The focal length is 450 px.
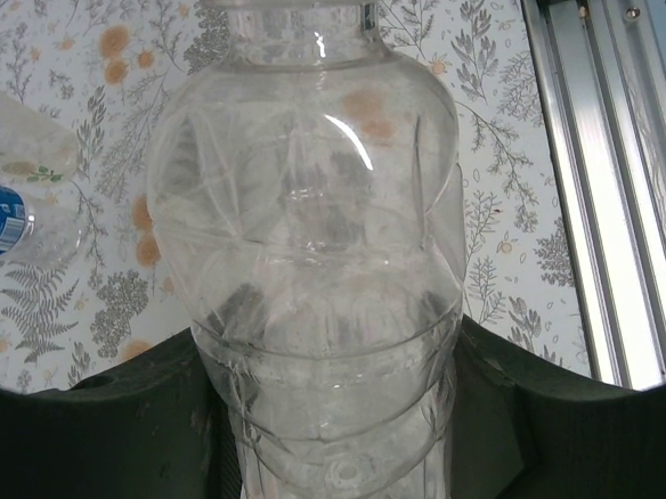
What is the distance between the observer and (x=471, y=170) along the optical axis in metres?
0.37

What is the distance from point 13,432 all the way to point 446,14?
44.6 cm

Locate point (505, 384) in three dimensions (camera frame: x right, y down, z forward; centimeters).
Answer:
(2.8, 2.2, 7.2)

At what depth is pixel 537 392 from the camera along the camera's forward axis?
0.216 feet

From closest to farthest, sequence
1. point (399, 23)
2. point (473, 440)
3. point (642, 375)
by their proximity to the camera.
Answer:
point (473, 440)
point (642, 375)
point (399, 23)

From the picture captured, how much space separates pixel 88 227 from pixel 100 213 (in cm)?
2.0

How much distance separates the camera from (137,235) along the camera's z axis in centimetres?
44.4

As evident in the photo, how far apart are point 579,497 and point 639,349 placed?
1.059 ft

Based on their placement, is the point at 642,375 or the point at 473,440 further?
the point at 642,375

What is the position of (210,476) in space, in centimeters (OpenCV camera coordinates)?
(-2.6, 4.8, 9.4)

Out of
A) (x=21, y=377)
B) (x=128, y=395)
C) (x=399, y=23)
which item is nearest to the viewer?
(x=128, y=395)

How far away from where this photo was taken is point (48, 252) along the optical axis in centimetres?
43.4

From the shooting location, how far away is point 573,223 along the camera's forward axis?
0.34m

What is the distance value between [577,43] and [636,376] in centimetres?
26.7

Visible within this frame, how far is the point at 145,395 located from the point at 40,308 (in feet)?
1.57

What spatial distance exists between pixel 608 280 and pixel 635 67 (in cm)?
17.4

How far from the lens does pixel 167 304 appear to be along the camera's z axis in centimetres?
41.9

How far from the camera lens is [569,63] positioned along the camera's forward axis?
36.2 cm

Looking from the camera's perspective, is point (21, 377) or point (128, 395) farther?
point (21, 377)

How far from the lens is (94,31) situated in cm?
51.5

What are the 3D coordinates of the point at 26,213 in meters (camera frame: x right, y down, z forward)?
(-0.273, -0.032, 0.397)

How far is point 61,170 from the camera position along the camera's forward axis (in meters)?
0.46

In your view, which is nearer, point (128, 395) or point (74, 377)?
point (128, 395)
